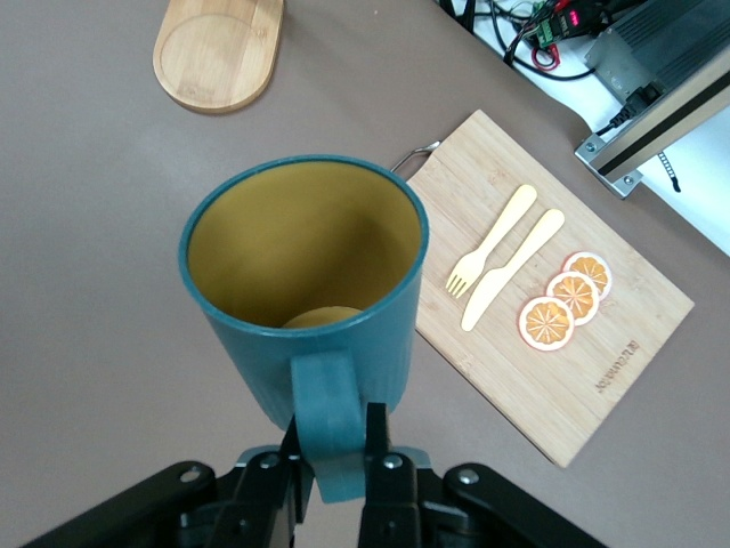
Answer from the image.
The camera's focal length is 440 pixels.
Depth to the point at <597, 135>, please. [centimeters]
53.6 centimeters
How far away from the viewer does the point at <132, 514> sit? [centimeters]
9.5 centimeters
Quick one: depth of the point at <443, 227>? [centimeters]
48.5 centimeters
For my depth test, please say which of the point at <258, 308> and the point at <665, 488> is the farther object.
the point at <665, 488>
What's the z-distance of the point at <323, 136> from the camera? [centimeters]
51.5 centimeters
